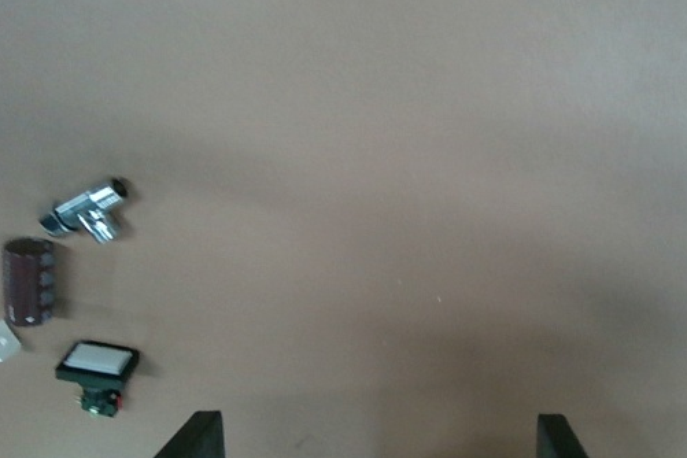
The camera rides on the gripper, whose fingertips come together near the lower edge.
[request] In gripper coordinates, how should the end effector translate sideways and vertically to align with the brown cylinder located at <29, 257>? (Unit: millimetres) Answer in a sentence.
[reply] Aligning the claw with the brown cylinder located at <29, 257> in the gripper's frame takes 261 mm left and 33 mm up.
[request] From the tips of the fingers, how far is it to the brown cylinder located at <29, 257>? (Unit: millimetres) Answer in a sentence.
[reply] The gap from the gripper tips to the brown cylinder located at <29, 257> is around 338 mm.
